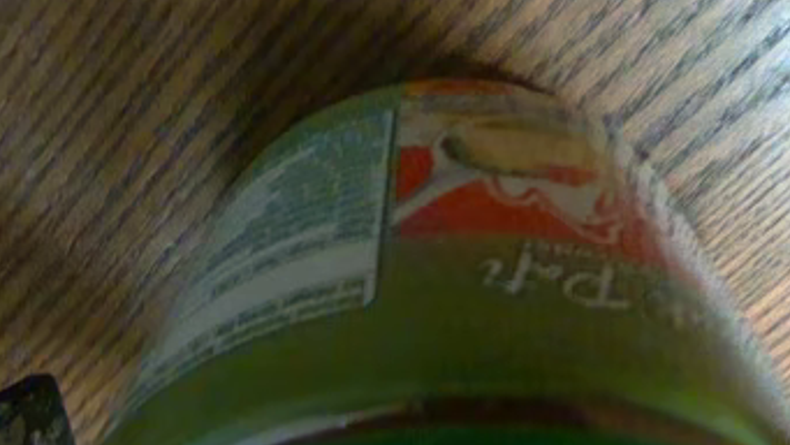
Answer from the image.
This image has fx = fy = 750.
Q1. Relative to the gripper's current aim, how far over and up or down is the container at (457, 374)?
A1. 0.000 m to the left / 0.037 m up

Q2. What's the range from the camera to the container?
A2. 0.049 m

